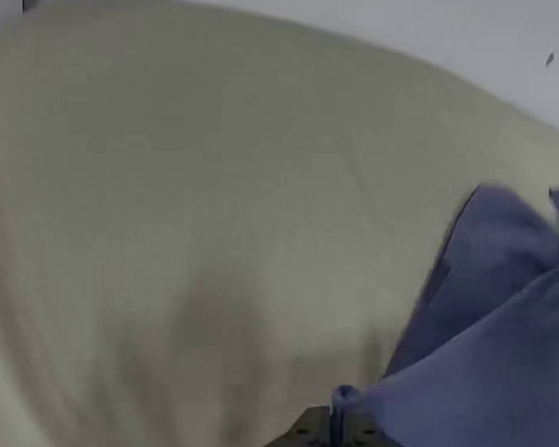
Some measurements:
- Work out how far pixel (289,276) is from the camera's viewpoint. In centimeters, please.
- 22.8 cm or so.
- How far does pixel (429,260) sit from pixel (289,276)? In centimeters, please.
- The distance is about 12.4 cm.
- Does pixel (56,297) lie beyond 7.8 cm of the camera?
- yes
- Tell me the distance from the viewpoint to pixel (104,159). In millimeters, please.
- The depth is 277 mm.
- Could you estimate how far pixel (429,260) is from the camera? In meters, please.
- It's 0.264 m away.
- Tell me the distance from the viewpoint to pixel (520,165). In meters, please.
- About 0.470 m from the camera.
